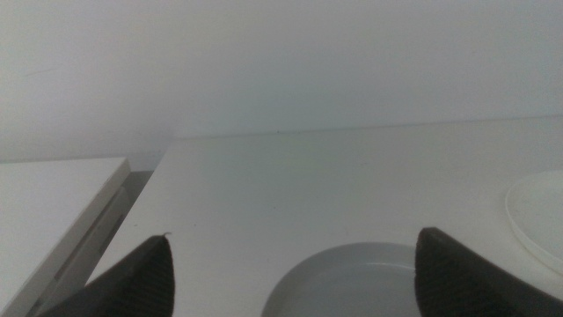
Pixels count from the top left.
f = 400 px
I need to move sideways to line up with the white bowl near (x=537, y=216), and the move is 26 centimetres right.
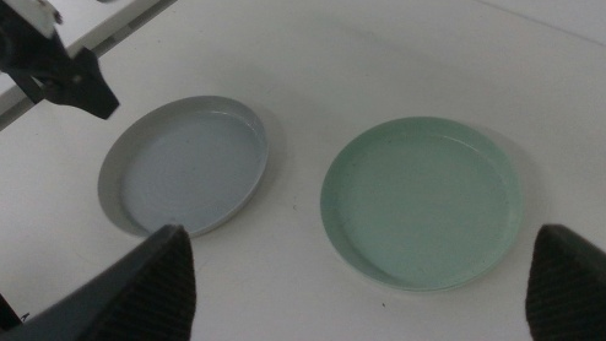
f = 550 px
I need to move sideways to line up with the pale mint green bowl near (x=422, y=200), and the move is 8 centimetres right.
